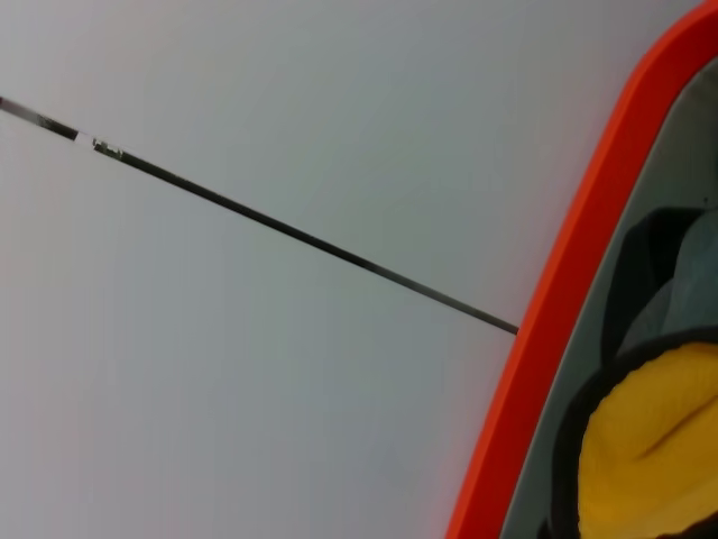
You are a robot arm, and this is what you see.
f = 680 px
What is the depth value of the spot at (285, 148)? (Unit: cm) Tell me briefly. In camera coordinates, the spot at (285, 148) has a depth of 26.2 cm.
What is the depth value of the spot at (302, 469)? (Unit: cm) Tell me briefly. Seen from the camera, the spot at (302, 469) lies at a depth of 28.4 cm.
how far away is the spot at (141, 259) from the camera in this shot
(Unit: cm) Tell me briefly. The distance from the camera to the spot at (141, 259) is 26.1 cm.
